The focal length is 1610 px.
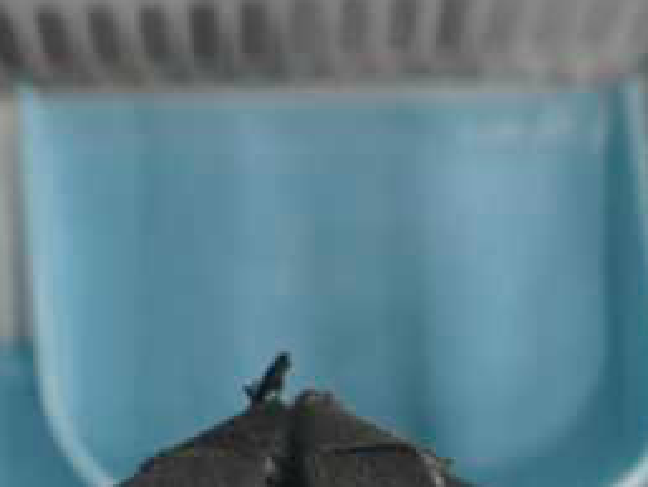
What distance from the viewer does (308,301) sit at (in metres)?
0.403

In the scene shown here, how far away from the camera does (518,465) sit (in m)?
0.380

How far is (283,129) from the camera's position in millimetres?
422

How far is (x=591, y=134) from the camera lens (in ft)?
1.392
